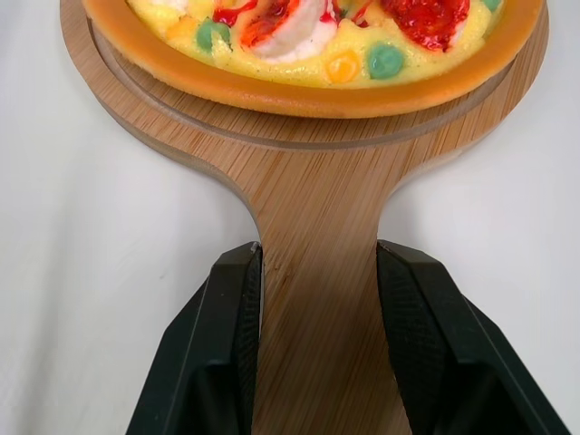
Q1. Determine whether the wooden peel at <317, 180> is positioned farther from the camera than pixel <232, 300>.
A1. yes

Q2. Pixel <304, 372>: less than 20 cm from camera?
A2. yes

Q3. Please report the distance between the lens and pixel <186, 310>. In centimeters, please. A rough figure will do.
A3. 7 cm

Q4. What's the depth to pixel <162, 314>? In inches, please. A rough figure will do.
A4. 4 in

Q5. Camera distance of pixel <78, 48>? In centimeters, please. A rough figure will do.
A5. 12 cm

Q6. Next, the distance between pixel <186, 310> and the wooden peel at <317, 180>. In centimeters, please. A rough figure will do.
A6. 5 cm

